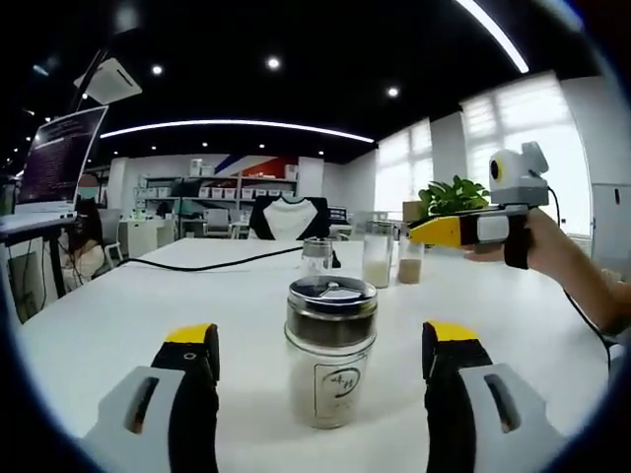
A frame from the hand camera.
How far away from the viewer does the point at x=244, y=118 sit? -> 366cm
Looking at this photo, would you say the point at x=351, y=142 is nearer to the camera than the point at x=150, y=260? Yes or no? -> no
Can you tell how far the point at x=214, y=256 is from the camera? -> 55cm
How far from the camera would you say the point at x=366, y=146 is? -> 474cm
